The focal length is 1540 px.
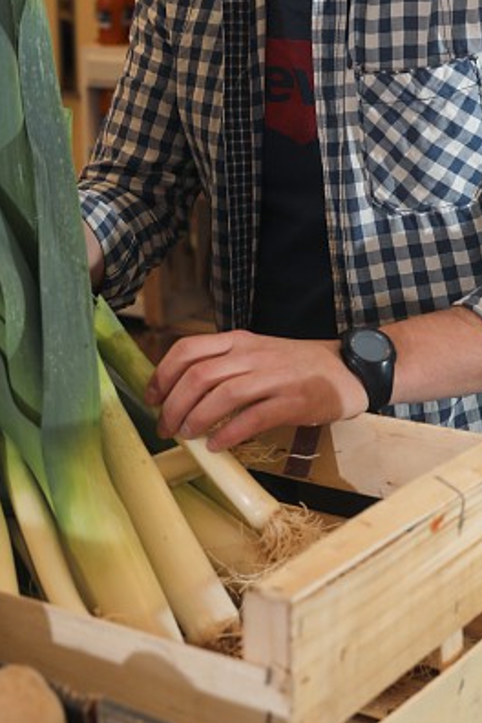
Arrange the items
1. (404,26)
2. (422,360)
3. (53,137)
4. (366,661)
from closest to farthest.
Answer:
(366,661), (53,137), (422,360), (404,26)

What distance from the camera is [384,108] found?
172 cm

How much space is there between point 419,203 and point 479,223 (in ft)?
0.23

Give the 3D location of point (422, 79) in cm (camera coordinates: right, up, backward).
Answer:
(20, 31, -169)

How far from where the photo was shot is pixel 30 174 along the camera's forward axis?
1.28 m

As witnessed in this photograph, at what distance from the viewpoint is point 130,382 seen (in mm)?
1436

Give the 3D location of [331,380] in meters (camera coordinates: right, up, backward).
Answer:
(0.08, -0.02, -1.32)

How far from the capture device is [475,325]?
1.47 meters

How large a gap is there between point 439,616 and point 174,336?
2.95 m

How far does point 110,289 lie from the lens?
186 centimetres

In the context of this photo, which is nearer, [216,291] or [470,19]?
[470,19]

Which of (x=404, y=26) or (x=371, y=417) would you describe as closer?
(x=371, y=417)

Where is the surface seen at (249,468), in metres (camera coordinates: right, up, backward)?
(0.01, -0.10, -1.42)

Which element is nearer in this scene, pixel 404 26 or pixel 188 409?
pixel 188 409

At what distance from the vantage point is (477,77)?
1.66 meters

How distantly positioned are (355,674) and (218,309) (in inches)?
41.8

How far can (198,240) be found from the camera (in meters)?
4.33

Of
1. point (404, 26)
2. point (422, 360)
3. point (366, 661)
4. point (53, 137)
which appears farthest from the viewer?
point (404, 26)

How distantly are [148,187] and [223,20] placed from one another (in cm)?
25

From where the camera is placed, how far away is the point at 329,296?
6.10ft

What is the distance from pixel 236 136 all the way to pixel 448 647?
2.96ft

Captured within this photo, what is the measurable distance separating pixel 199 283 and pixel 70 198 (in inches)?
120

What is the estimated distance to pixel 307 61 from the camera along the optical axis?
6.01 feet
